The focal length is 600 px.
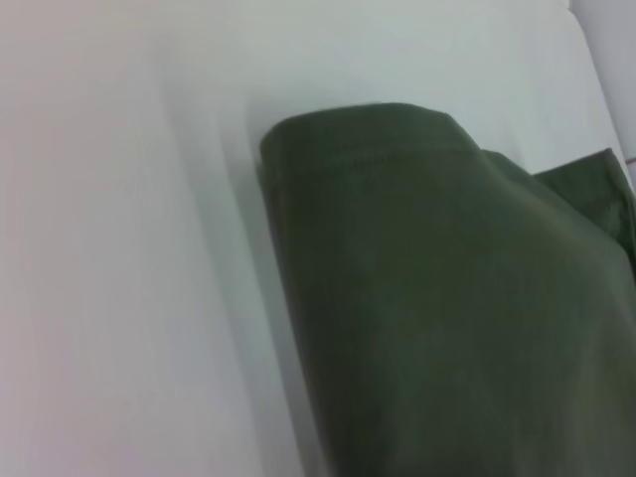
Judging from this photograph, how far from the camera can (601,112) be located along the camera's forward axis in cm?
64.9

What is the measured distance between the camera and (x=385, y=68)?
31.6 centimetres

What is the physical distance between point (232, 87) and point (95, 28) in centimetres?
5.2

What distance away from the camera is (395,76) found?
321 mm

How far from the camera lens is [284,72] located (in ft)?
0.817

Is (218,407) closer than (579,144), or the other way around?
(218,407)

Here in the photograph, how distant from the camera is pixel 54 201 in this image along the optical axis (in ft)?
0.531

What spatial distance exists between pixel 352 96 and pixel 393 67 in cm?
5.1

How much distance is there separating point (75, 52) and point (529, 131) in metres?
0.364

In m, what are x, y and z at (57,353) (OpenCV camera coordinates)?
(-0.063, 0.028, 0.152)

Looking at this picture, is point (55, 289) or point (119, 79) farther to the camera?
point (119, 79)

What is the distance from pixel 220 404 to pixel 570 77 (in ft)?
1.782

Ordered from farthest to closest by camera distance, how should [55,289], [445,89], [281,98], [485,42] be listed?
1. [485,42]
2. [445,89]
3. [281,98]
4. [55,289]

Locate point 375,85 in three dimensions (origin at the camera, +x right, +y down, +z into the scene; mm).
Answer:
(32, -78, 303)

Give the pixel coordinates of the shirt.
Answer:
(447, 299)

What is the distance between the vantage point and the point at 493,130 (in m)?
0.404

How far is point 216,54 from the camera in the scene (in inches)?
8.73

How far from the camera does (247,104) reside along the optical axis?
22.6cm
